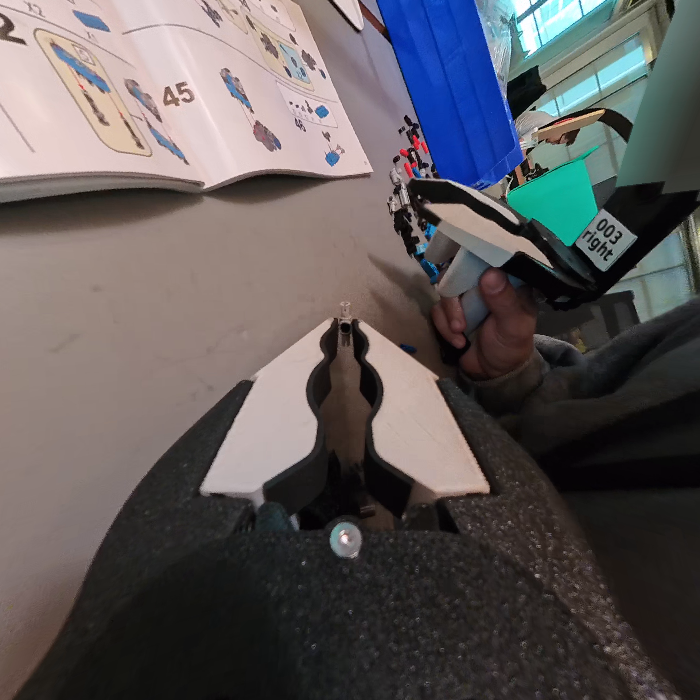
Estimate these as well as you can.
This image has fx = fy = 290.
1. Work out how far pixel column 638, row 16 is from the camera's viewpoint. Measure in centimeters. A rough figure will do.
Approximately 434 cm.
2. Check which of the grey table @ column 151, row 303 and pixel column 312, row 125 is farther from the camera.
Pixel column 312, row 125 is the farther one.
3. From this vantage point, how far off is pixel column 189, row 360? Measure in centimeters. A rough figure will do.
Looks like 11 cm.
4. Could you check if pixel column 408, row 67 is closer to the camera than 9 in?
No.
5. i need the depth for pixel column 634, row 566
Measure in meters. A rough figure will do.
Roughly 0.15 m.
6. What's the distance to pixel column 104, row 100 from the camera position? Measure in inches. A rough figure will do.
Pixel column 104, row 100 sits about 4 in away.
